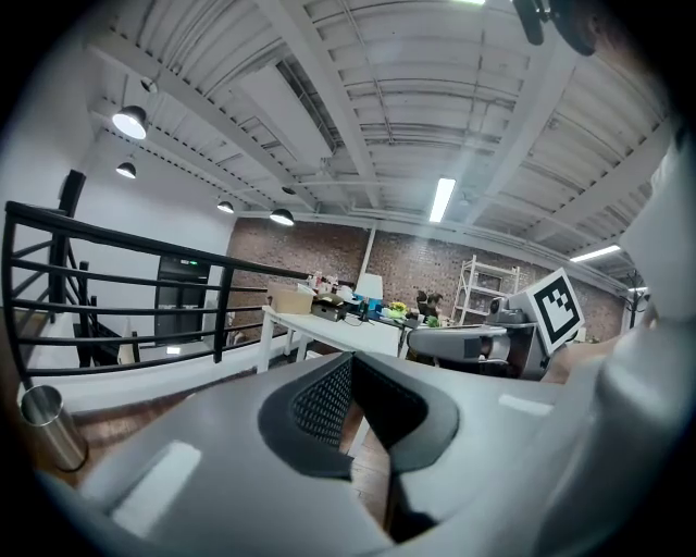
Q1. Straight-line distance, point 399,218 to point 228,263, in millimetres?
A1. 3288

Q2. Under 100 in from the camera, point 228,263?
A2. Yes

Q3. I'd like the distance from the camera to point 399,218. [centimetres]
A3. 341.4

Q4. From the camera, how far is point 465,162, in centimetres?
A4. 178.5

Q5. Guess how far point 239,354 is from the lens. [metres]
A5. 1.279

